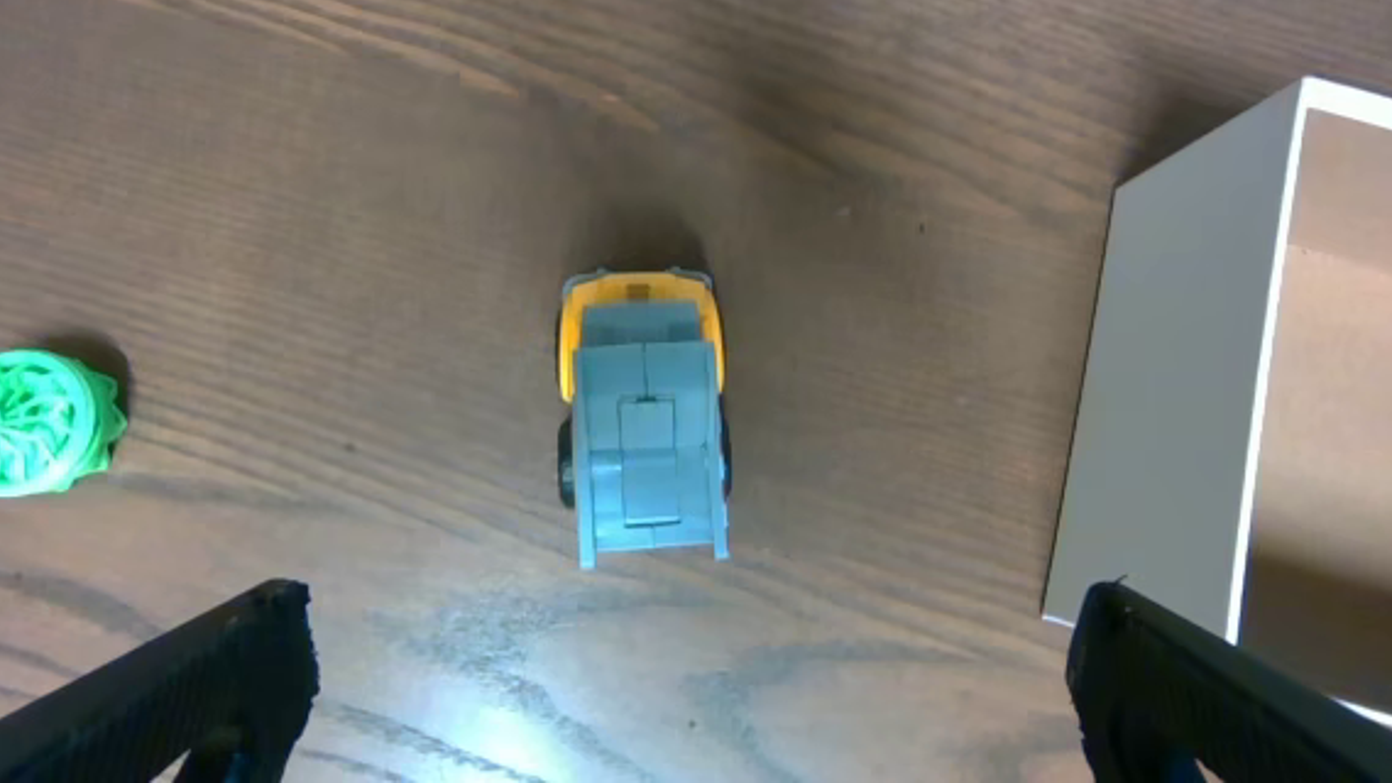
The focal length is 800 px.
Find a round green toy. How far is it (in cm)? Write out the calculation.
Pixel: (30, 424)
Opposite edges: (31, 351), (31, 493)
Apparent size = 493 - 351 = 142 px
True size ≈ 5.1 cm
Distance from the camera = focal length * true size / apparent size = 800 * 5.1 / 142 = 28.7 cm
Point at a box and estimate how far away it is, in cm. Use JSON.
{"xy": [1231, 527], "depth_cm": 22.7}
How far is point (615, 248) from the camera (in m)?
0.328
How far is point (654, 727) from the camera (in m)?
0.299
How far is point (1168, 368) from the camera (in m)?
0.271
